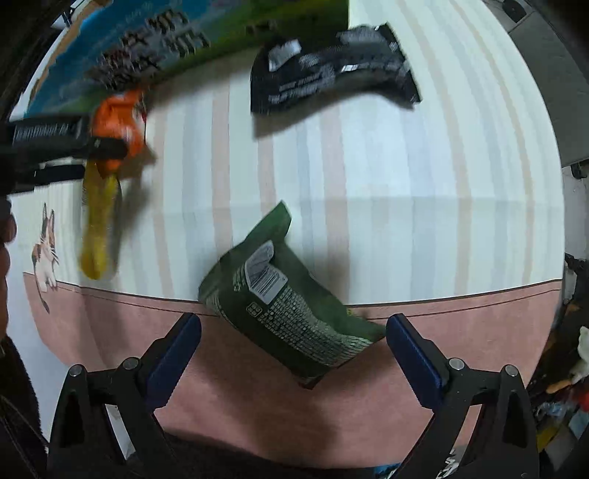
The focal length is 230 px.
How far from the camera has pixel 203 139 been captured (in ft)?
0.46

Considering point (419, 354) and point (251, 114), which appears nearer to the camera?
point (419, 354)

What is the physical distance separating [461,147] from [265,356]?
20.7cm

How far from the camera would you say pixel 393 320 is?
9.7cm

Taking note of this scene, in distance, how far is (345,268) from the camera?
0.453 feet

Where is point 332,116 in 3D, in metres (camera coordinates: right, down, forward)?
(0.025, -0.085, 0.126)

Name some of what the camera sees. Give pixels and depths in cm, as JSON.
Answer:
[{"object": "black packet", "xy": [331, 79], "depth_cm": 11.2}]

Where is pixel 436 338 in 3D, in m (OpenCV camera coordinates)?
(0.104, 0.065, 0.132)

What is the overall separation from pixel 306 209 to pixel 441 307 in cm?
11.5

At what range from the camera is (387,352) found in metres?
0.14

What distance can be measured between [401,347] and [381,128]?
12.6 cm

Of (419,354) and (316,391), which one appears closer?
(419,354)

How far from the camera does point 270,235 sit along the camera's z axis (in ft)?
0.44

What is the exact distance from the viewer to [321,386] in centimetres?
15.2

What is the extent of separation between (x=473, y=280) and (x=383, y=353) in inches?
3.33

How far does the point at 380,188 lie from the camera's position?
0.420 feet

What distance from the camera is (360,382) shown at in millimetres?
146
